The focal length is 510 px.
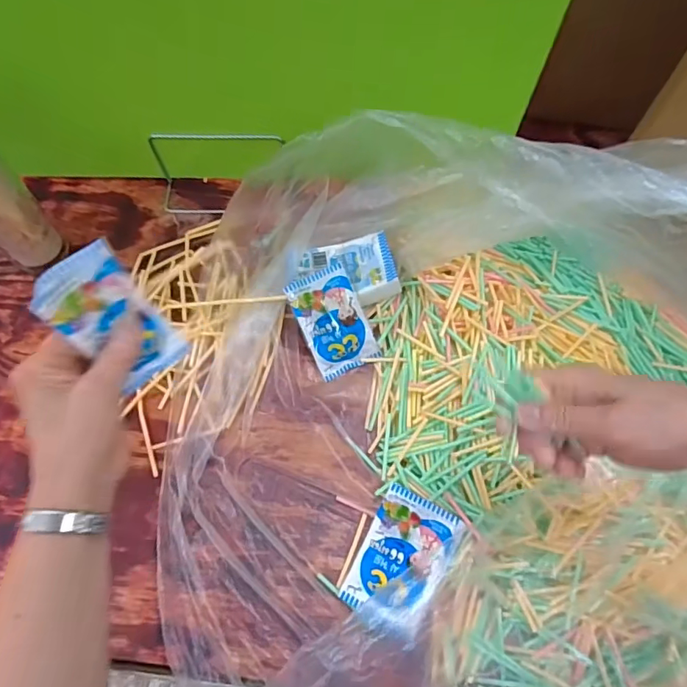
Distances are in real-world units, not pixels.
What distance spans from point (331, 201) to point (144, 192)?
0.241 m

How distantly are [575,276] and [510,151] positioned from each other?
0.752 feet

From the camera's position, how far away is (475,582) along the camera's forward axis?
0.422m

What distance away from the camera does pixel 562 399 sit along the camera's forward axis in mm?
327

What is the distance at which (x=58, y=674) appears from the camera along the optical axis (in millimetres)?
285

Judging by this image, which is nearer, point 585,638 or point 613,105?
point 585,638

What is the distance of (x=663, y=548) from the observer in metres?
0.403

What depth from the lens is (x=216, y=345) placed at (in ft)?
1.659

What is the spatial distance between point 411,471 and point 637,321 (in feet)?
0.912

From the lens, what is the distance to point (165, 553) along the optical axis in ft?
1.447

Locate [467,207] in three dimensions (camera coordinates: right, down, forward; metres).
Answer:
(0.109, -0.120, 0.446)

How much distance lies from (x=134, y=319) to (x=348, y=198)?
0.265 meters

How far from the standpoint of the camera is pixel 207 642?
41.5 cm

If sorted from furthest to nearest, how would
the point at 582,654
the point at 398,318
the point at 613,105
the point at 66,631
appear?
the point at 613,105 > the point at 398,318 > the point at 582,654 > the point at 66,631

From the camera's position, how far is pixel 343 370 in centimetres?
51.1

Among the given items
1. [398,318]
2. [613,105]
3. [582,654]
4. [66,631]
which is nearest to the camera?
[66,631]

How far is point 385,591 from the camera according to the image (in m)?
0.418

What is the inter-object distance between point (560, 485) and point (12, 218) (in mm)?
567

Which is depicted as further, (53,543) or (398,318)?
(398,318)

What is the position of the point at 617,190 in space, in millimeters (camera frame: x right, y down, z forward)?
(195, -108, 360)

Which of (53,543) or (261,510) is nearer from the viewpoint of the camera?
(53,543)

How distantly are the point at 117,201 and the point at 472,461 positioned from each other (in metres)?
0.492

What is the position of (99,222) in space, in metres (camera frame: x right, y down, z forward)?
(-0.282, -0.140, 0.585)
